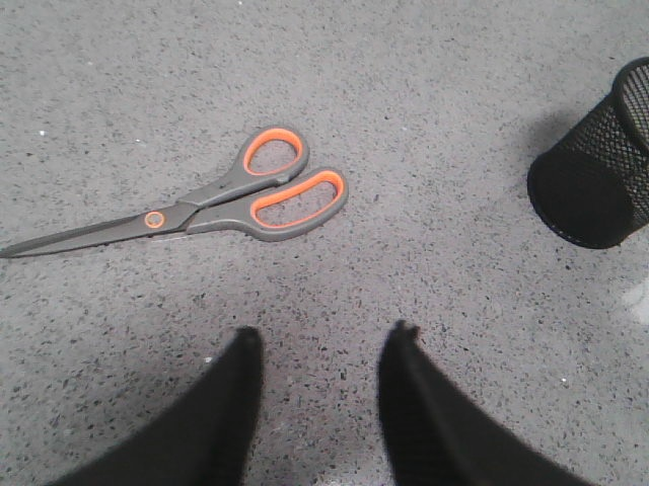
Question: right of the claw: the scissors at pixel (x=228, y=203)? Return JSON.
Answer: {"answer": false}

